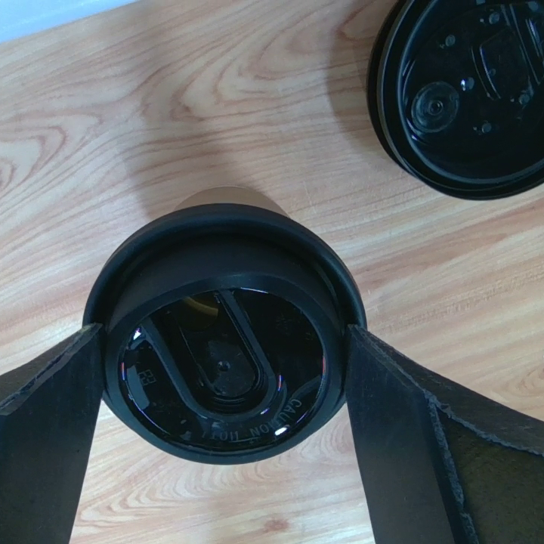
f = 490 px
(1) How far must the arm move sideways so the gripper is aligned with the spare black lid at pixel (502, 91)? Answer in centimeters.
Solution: right: 10.7 cm
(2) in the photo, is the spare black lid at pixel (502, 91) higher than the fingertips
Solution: yes
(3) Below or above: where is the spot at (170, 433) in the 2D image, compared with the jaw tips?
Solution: below
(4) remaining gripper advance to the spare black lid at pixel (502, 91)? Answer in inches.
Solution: 3.8 in
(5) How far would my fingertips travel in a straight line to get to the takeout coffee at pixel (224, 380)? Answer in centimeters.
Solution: 1.2 cm
